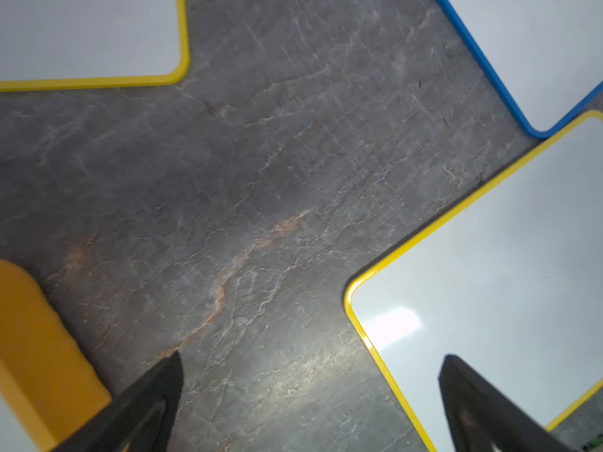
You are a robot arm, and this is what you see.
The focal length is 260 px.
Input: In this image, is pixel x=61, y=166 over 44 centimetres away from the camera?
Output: No
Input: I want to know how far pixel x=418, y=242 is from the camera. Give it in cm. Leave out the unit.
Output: 22.9
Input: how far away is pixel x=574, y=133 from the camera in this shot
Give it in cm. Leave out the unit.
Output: 24.1
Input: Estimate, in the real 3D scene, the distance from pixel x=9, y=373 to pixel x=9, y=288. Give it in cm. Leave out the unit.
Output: 6.4
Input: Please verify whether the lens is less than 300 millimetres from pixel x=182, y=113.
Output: Yes
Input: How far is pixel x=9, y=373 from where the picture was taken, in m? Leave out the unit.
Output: 0.135
